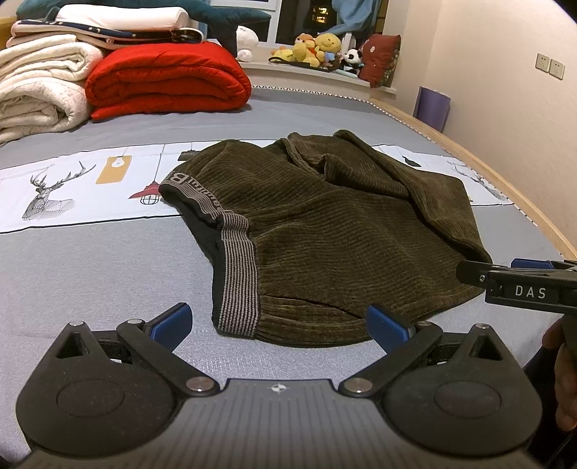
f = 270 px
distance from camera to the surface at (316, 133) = 763 millimeters.
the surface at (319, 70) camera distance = 1340 millimeters.
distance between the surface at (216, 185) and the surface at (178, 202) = 65 millimeters.
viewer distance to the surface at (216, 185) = 397 millimeters.
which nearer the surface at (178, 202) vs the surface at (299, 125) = The surface at (178, 202).
